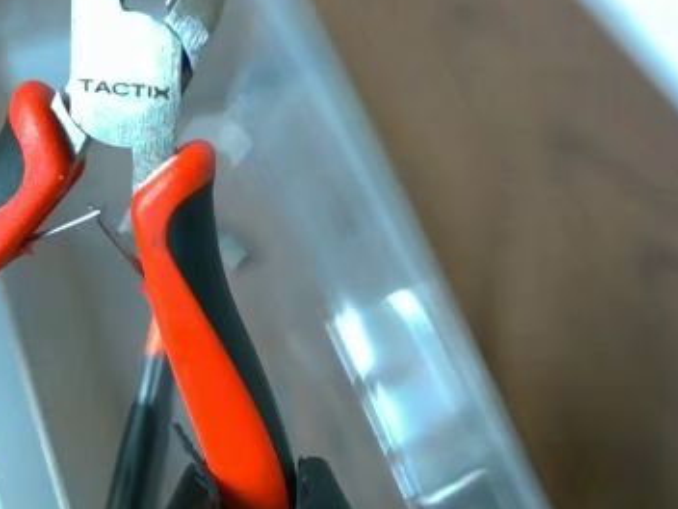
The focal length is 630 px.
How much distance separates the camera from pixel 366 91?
1.341 ft

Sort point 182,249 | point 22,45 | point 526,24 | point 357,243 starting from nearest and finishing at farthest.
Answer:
point 182,249 < point 22,45 < point 357,243 < point 526,24

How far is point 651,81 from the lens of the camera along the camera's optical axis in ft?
1.512

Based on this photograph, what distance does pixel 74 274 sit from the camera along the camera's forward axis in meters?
0.323

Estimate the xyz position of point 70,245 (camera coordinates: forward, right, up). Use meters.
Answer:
(0.328, -0.148, 0.005)

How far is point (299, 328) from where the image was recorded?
34.1 centimetres

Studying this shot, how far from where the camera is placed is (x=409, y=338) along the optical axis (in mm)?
353

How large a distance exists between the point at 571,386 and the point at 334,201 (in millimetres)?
168

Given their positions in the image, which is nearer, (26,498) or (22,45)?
(22,45)

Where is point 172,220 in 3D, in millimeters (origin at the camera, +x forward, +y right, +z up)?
(83, -23, 5)

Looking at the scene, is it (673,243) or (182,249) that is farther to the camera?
(673,243)

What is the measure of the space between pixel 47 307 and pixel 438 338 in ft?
0.702

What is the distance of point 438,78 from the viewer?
1.393 ft

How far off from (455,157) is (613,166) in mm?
104

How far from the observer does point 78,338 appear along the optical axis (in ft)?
1.022

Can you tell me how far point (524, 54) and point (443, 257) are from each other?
16.5cm

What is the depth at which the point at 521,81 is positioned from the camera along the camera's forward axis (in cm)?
43.8

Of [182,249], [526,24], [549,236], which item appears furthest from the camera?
[526,24]

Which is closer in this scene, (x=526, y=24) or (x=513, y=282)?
(x=513, y=282)

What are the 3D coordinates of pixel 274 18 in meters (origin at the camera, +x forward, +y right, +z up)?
(0.414, -0.043, 0.154)

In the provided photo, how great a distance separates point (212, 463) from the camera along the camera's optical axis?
0.080m

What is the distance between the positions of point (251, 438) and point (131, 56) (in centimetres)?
5.6

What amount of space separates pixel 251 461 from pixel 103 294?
268mm
